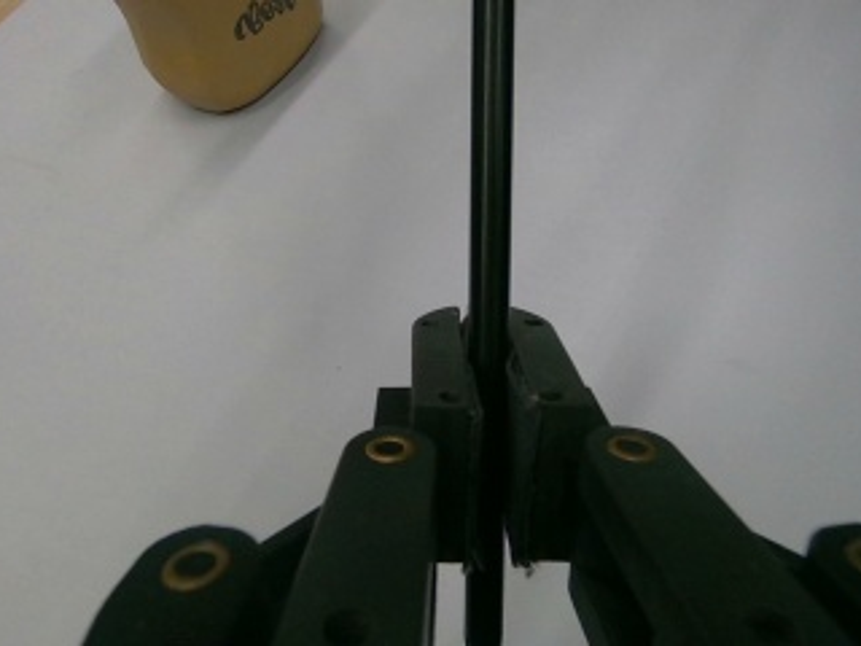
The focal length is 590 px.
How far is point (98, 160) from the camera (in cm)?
26.9
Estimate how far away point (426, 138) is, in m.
0.230
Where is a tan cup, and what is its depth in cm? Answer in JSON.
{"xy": [221, 47], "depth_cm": 23.2}
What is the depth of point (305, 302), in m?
0.209
